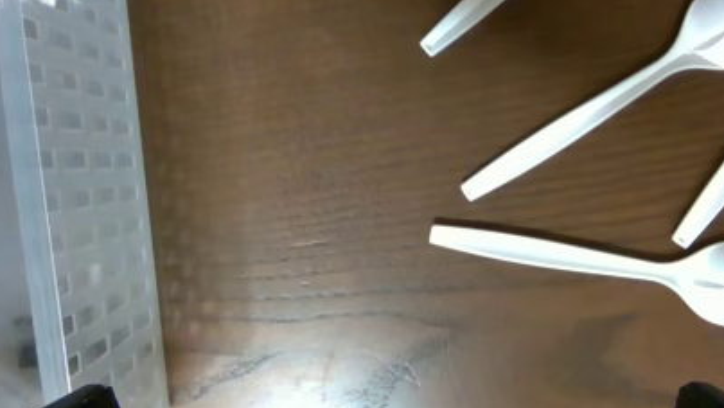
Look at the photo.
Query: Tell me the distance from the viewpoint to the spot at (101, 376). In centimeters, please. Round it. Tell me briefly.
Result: Estimated at 21 centimeters.
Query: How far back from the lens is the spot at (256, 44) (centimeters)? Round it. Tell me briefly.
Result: Close to 25 centimeters.
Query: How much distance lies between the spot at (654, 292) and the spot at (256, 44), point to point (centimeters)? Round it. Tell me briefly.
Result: Looks like 20 centimeters.
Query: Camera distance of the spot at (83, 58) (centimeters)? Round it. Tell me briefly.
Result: About 21 centimeters.
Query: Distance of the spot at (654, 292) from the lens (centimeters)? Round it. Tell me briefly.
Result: About 24 centimeters from the camera.
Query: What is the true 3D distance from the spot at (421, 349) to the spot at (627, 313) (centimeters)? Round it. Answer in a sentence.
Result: That's roughly 9 centimeters.
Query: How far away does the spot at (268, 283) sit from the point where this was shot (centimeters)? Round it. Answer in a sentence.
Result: I'd estimate 26 centimeters.
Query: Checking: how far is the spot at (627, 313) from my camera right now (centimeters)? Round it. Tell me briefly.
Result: Looks like 25 centimeters.
